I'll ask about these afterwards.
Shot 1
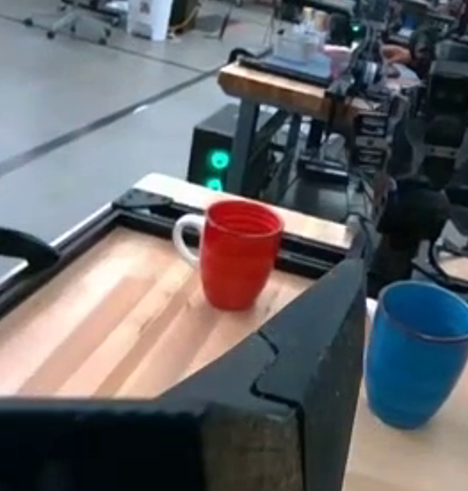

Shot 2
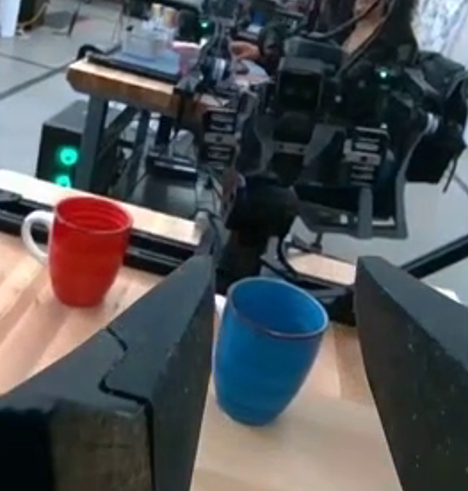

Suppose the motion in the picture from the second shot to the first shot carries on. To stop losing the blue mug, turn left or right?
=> Right.
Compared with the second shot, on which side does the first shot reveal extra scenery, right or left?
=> Left.
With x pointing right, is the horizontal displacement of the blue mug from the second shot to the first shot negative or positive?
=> Positive.
